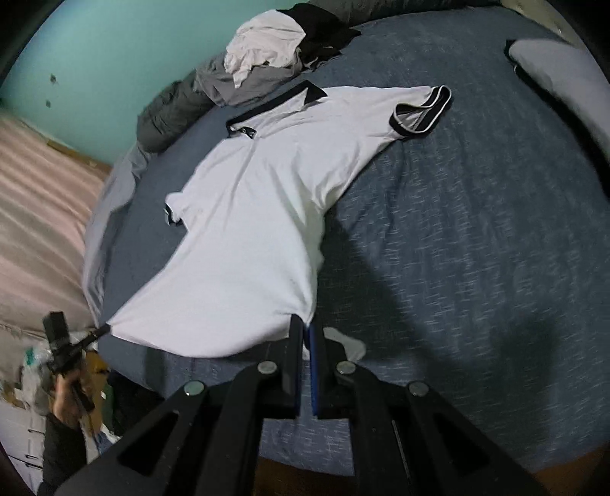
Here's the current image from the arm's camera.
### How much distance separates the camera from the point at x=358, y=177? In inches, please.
Close to 12.4 in.

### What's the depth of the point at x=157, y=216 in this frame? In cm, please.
68.8 cm or so.

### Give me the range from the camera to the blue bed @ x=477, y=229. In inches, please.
I'd estimate 7.8 in.

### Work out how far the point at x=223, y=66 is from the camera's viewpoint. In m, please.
It's 0.618 m away.

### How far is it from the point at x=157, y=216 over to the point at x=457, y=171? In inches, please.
It comes to 32.9 in.

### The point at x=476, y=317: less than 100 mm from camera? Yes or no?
no

